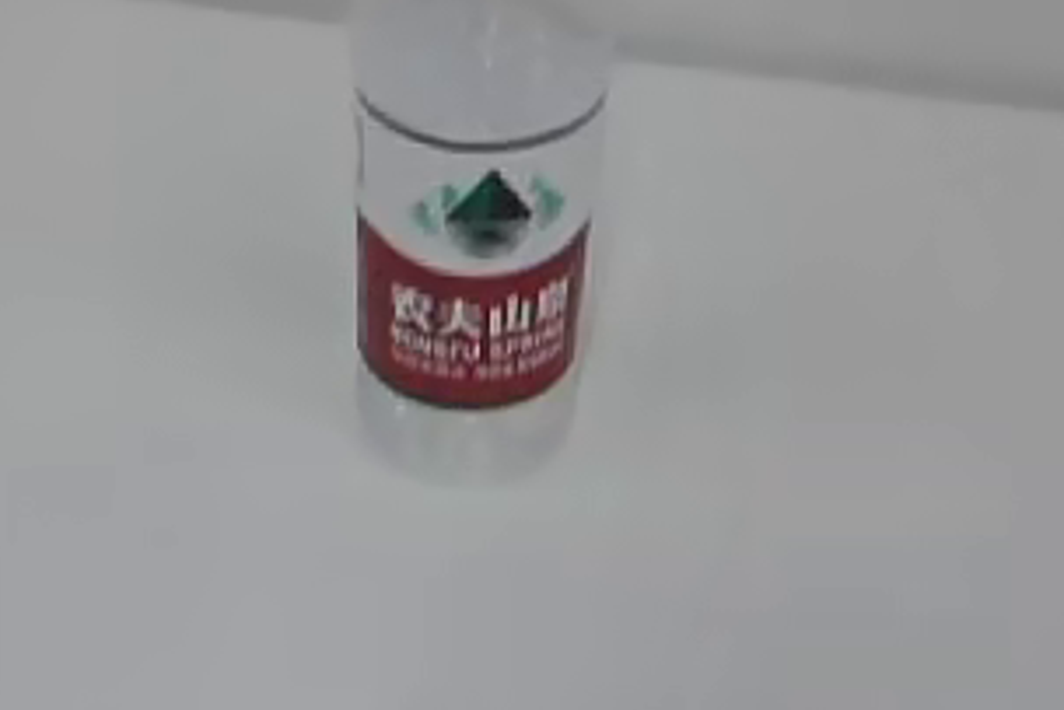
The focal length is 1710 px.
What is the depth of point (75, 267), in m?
0.56
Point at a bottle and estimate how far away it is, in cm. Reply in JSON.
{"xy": [484, 40], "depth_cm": 39.1}
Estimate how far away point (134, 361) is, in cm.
53.6
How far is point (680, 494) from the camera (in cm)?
49.7
